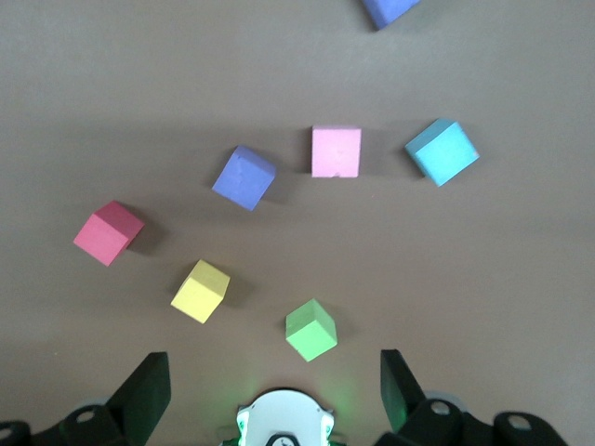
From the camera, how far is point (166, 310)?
622 mm

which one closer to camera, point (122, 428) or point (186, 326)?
Point (122, 428)

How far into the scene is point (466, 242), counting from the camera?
565 mm

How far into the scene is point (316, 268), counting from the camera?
587 mm

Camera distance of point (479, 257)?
574 mm

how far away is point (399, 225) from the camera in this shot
556 mm

